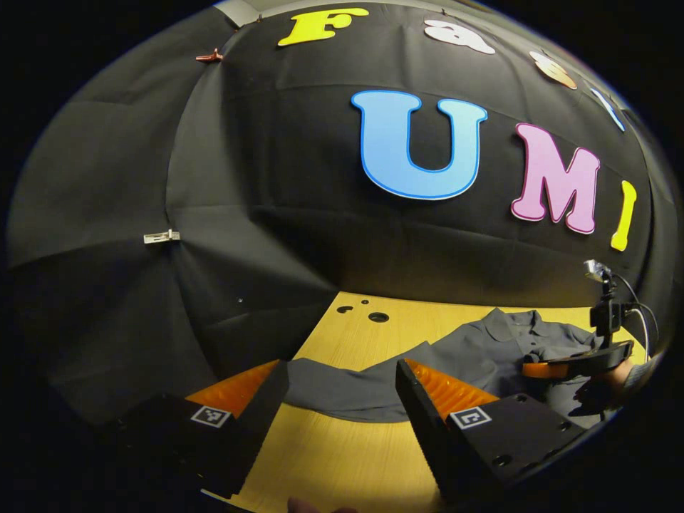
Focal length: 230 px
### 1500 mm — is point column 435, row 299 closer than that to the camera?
Yes.

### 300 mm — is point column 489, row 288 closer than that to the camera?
No.

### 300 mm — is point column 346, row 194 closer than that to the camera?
No.

